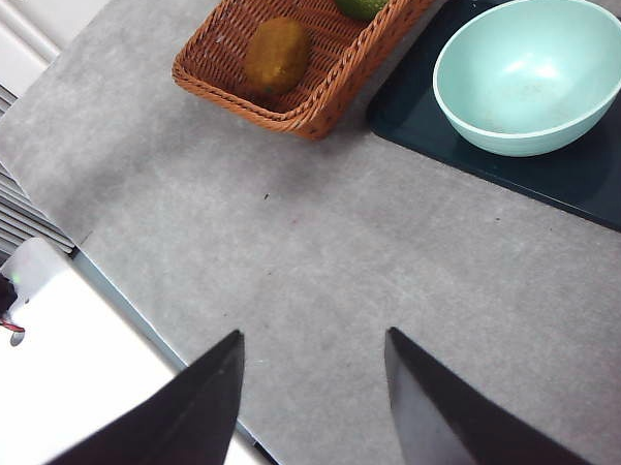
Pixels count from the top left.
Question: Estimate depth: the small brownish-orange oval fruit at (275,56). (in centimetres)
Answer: It's roughly 43 cm from the lens.

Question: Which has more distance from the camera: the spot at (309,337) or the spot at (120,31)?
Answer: The spot at (120,31) sits farther back.

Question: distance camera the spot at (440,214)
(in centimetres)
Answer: I'd say 35 cm.

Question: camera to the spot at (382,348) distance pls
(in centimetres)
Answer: I'd say 32 cm.

